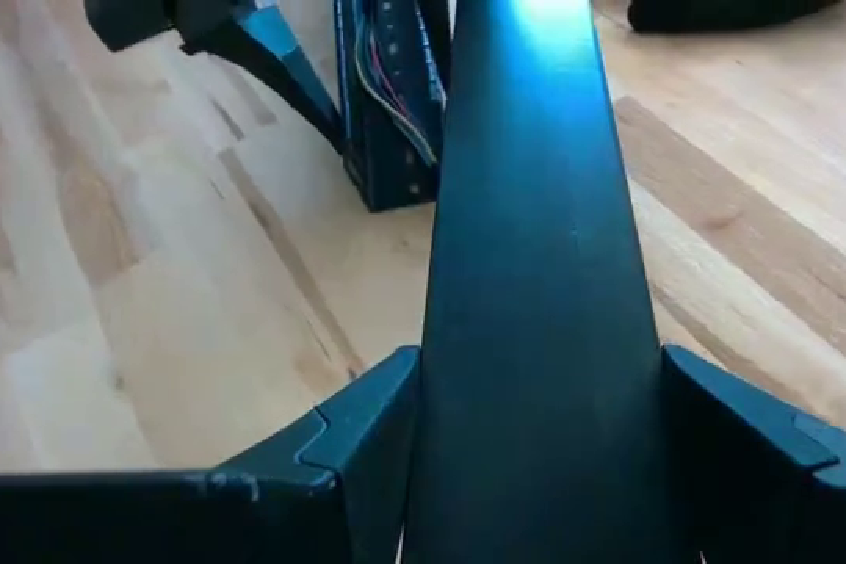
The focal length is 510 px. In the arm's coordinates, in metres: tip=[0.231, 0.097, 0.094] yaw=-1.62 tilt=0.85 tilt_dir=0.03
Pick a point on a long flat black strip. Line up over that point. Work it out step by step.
Long flat black strip: at (531, 204)
Spot straight below the gripper: (541, 369)
Error right in the picture: about -0.001 m
Error up in the picture: about 0.036 m
Picture right, in the arm's axes = (cos(yaw), sin(yaw)) = (cos(-1.62), sin(-1.62)) = (-0.049, -0.999)
Picture up, in the arm's axes = (-sin(yaw), cos(yaw)) = (0.999, -0.049)
Move = error right * picture right + error up * picture up = -0.001 * (-0.049, -0.999) + 0.036 * (0.999, -0.049) = (0.036, -0.001) m
Target = tip + move = (0.231, 0.097) + (0.036, -0.001) = (0.267, 0.096) m
Distance to move = sqrt(0.036^2 + (-0.001)^2) = 0.036 m
Lined up to begin with (within 0.02 m)? 0.036 >= 0.02, so no
